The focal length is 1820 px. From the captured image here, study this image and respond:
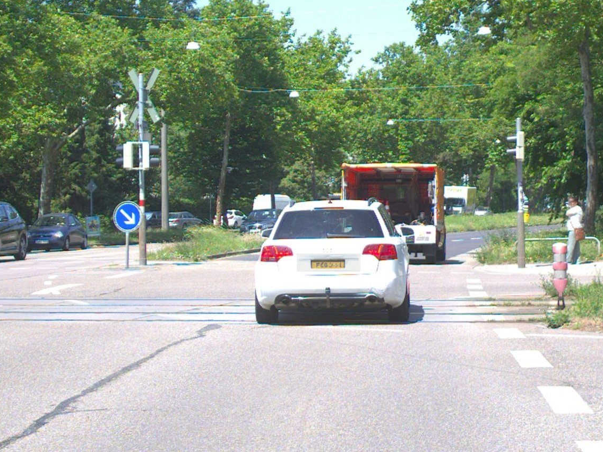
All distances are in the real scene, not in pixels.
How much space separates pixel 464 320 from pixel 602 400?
28.8 ft

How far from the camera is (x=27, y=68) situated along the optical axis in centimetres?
7867

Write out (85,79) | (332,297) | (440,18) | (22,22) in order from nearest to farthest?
(332,297), (440,18), (22,22), (85,79)

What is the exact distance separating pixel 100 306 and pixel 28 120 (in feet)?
177

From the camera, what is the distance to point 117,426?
11589 mm

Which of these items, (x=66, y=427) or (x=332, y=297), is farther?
(x=332, y=297)

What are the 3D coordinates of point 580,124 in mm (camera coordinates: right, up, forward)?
(9358, 3381, 60781)

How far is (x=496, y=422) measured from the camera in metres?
11.4

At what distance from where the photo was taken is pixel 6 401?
43.1ft

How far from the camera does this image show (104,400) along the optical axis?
12966 millimetres

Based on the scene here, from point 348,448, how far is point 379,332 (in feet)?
28.4

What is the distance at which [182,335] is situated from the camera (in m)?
19.3

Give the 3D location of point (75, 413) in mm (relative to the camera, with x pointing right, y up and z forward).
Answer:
(-1543, -1269, 12461)

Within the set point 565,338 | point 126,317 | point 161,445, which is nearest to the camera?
point 161,445

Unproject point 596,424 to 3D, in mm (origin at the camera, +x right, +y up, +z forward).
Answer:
(1850, -1238, 11377)

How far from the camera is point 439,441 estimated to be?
1076 centimetres

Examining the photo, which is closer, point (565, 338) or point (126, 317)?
point (565, 338)

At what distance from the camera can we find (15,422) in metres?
11.9

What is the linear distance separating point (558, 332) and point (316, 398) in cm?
639

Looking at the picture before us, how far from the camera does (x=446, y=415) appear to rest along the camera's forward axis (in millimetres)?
11804

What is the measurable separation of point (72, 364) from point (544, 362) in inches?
160

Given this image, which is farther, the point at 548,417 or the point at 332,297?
the point at 332,297

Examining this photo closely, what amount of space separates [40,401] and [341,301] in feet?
23.0
